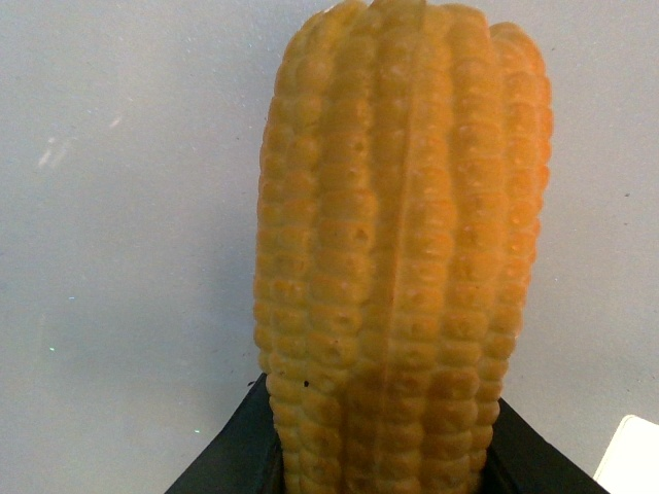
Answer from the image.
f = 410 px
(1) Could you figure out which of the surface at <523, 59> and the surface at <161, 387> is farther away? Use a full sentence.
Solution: Looking at the surface at <523, 59> and the surface at <161, 387>, the one further back is the surface at <161, 387>.
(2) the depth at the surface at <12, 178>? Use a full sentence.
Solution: The range from the camera to the surface at <12, 178> is 14.5 cm.
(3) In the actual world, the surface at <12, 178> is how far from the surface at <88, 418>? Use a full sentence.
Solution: In the real scene, the surface at <12, 178> and the surface at <88, 418> are separated by 9.0 cm, point to point.
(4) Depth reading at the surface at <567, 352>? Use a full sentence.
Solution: The z-distance from the camera to the surface at <567, 352> is 13.3 cm.
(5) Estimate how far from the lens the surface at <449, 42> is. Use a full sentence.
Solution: As far as I can tell, the surface at <449, 42> is 5.9 cm from the camera.
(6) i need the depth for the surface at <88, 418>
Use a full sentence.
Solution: From the lens, the surface at <88, 418> is about 14.4 cm away.
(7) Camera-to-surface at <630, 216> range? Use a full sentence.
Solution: Looking through the camera, the surface at <630, 216> is about 13.0 cm away.
